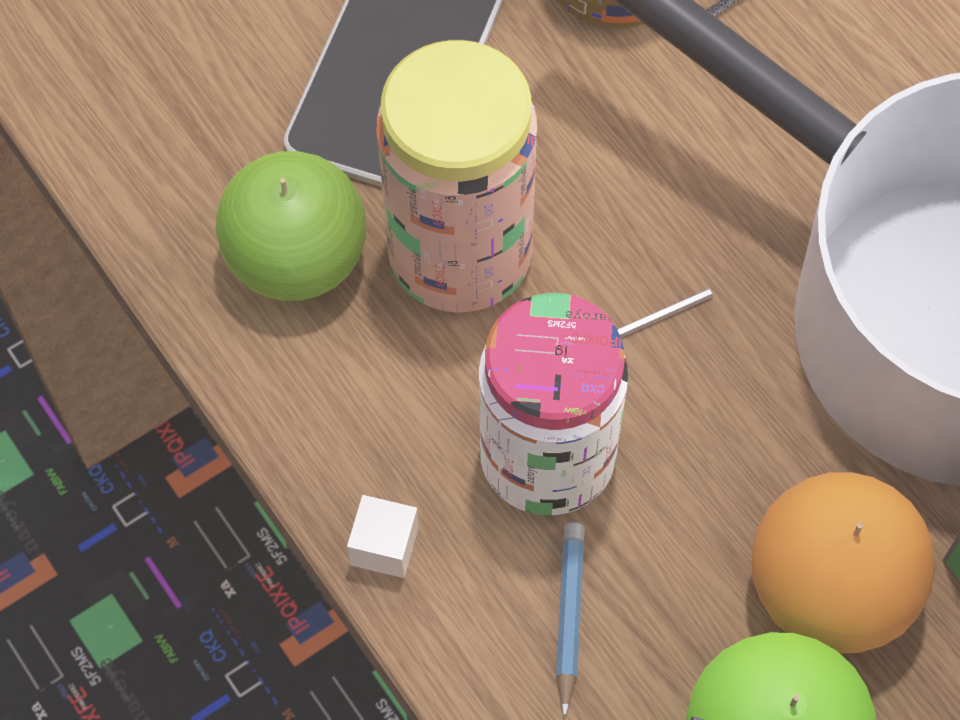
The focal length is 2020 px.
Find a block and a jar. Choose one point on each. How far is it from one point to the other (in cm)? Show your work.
Block: at (383, 536), depth ≈ 90.3 cm
Jar: at (551, 403), depth ≈ 83.4 cm
Offset in the image plane ≈ 9.5 cm
Depth offset = 90.3 - 83.4 = 6.9 cm
Straight-line distance = sqrt(offset in the image plane^2 + depth offset^2) = sqrt(9.5^2 + 6.9^2) = 11.7 cm
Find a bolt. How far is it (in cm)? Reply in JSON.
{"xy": [721, 6], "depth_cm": 104.5}
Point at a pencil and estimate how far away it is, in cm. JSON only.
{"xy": [570, 610], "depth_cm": 90.5}
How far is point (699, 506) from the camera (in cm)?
93.5
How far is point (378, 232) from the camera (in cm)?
99.7
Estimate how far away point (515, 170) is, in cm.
87.4
